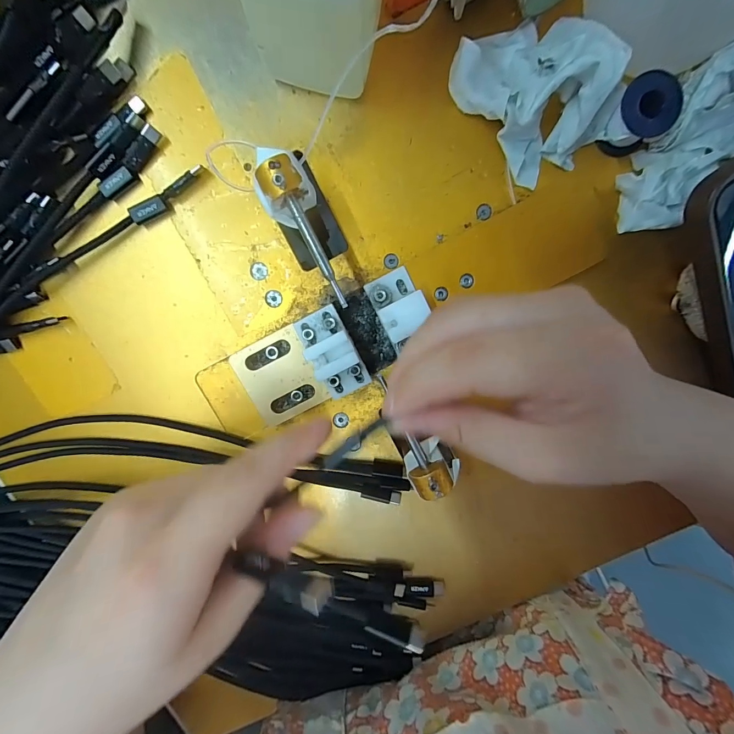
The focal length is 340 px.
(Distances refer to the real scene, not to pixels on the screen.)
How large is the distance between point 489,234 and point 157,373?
0.707 feet

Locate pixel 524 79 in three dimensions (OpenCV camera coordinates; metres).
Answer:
(0.079, -0.145, 0.173)

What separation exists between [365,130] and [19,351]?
0.242 metres

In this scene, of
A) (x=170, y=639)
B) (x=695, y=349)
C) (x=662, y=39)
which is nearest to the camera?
(x=170, y=639)

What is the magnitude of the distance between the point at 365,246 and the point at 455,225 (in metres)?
0.054

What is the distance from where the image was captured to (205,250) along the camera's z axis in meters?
0.201

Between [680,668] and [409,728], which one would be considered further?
[409,728]

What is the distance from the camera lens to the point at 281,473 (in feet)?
0.404

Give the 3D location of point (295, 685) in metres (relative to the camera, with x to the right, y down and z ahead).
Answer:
(-0.050, 0.222, 0.239)

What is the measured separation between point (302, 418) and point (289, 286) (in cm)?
8.3

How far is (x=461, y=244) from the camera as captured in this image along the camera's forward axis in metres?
0.198

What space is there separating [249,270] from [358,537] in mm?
187

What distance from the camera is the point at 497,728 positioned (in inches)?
6.70

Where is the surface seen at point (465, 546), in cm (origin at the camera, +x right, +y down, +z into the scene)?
(6.7, 12.4, 23.7)

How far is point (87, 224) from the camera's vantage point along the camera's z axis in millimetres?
196

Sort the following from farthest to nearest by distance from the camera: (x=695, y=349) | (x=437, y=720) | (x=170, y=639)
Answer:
(x=695, y=349)
(x=437, y=720)
(x=170, y=639)

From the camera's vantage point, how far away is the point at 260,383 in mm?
204

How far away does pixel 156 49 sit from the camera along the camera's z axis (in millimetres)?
182

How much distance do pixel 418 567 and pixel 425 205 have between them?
0.236 m

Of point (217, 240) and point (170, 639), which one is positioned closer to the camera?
point (170, 639)

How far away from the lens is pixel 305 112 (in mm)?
189

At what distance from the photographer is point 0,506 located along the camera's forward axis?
22.0 centimetres

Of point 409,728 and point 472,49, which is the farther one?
point 409,728
